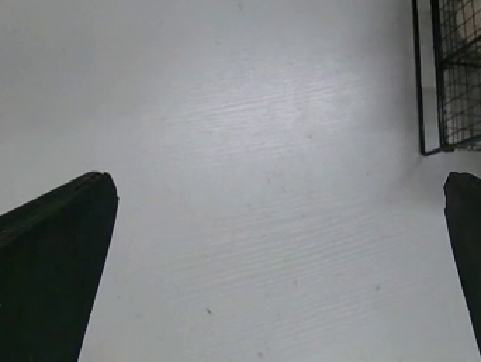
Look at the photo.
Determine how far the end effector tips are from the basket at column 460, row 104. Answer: About 36.5 cm
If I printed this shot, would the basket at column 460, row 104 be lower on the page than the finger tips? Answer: No
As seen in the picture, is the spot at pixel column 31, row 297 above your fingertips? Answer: No
